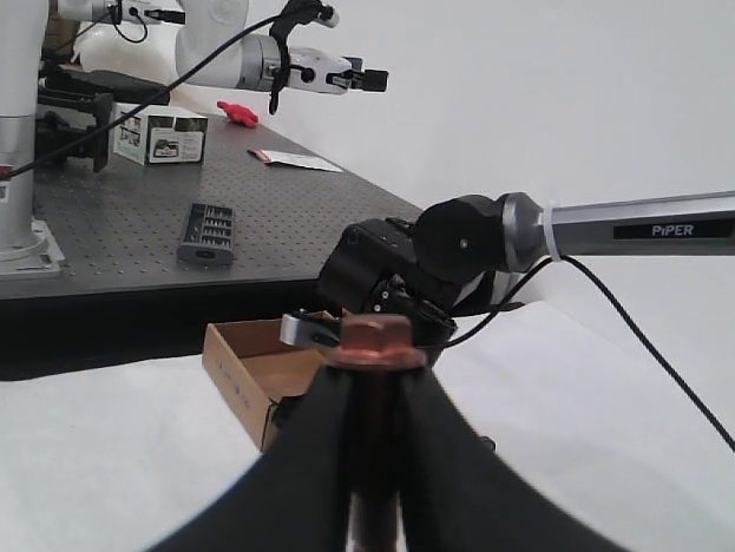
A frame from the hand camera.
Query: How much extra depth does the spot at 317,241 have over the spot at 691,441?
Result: Roughly 7.8 inches.
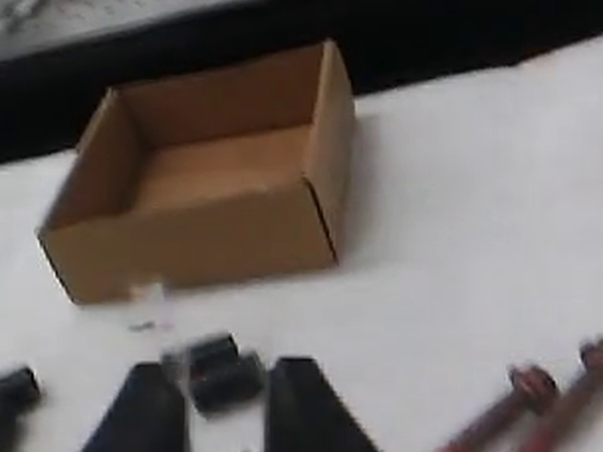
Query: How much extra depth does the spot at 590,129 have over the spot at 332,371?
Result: Roughly 4.0 inches.
